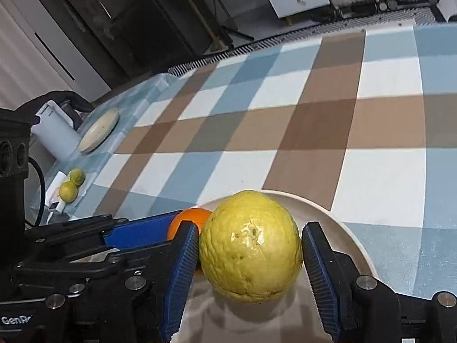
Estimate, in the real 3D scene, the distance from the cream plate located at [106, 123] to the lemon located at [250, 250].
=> 0.923 metres
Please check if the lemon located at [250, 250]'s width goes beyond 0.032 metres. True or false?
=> True
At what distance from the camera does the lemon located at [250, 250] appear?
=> 0.104 metres
